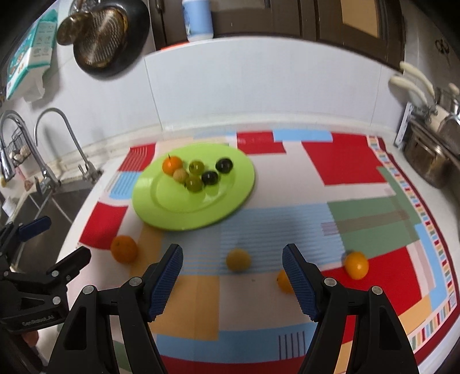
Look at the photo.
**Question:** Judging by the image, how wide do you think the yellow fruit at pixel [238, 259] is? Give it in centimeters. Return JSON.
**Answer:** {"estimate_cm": 2.9}

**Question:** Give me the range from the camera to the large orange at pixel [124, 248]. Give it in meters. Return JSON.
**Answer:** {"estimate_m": 0.193}

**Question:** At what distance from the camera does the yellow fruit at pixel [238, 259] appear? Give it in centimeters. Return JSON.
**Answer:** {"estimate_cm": 18.5}

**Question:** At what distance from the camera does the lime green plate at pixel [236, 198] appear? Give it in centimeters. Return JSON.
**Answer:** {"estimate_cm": 25.6}

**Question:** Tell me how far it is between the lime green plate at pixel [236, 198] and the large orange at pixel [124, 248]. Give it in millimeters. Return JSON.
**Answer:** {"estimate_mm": 172}

